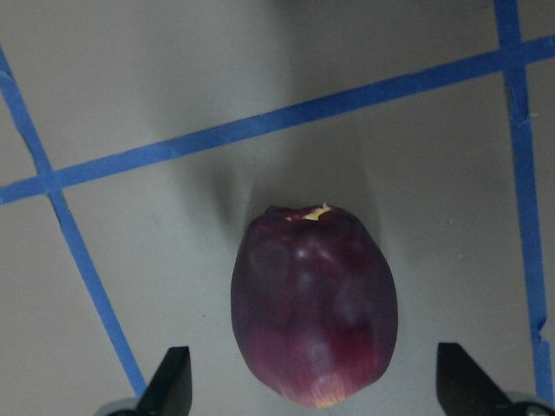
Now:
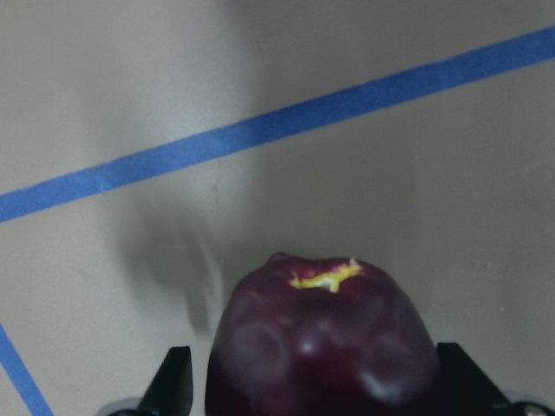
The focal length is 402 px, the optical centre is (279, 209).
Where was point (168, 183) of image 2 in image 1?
[221, 153]
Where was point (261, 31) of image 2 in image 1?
[292, 48]
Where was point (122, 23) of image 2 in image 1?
[197, 40]
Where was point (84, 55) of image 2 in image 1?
[168, 60]
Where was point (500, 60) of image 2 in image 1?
[458, 72]
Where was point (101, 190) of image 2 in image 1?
[173, 156]
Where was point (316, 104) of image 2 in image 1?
[328, 100]
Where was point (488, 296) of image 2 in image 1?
[450, 246]
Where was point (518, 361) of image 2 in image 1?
[473, 298]
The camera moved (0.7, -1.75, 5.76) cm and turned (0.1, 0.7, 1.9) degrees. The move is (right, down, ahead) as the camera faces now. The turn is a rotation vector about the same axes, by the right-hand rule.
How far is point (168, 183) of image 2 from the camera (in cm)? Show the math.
Match in image 1: (221, 153)
Lens distortion: small
Corrected for the turn = (221, 153) rotated by (-0.1, -0.7, -1.9) degrees = (214, 156)
Parallax in x = 214 - 168 = 46 px
Pixels from centre = 214 - 279 = -65 px
Depth = (focal length * move right - pixels from centre * move ahead) / parallax = (402 * 0.7 - (-65) * 5.76) / 46 = (281.4 - (-374.4)) / 46 = 655.8 / 46 = 14.3 cm
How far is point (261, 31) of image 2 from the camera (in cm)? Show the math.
Match in image 1: (292, 48)
Lens distortion: small
Corrected for the turn = (292, 48) rotated by (-0.1, -0.7, -1.9) degrees = (282, 49)
Parallax in x = 282 - 261 = 21 px
Pixels from centre = 282 - 279 = 3 px
Depth = (focal length * move right - pixels from centre * move ahead) / parallax = (402 * 0.7 - 3 * 5.76) / 21 = (281.4 - 17.28) / 21 = 264.12 / 21 = 12.6 cm
